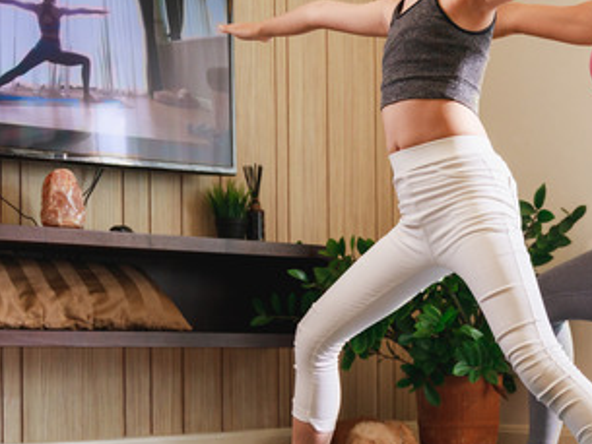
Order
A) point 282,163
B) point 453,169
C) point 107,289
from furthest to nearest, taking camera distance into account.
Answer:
point 282,163
point 107,289
point 453,169

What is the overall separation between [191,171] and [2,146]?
0.65m

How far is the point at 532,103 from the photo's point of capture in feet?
15.3

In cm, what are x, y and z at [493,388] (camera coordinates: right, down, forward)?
(63, 53, 437)

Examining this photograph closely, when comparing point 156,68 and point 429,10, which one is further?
point 156,68

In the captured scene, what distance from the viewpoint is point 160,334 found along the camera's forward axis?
392 cm

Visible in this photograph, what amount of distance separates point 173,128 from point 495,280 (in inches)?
87.8

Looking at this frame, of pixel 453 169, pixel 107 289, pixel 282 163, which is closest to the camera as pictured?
pixel 453 169

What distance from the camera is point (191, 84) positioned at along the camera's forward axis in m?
4.37

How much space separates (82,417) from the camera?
4.21 metres

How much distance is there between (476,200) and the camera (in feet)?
7.50

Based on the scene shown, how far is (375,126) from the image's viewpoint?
16.5 feet

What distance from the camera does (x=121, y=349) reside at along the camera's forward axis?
14.1 feet

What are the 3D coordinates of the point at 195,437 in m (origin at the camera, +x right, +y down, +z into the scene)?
(-0.31, 0.68, 4.43)

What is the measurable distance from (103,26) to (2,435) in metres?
1.23

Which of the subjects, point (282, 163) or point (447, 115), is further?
point (282, 163)

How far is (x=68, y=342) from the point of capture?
373 centimetres

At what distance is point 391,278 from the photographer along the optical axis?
2.44 metres

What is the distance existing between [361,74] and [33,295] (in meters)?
1.70

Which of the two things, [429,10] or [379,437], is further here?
[379,437]

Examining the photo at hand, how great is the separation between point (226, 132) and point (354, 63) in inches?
29.5

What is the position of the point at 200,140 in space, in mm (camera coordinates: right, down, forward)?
(-299, -258, 4389)

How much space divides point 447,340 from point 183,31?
50.1 inches
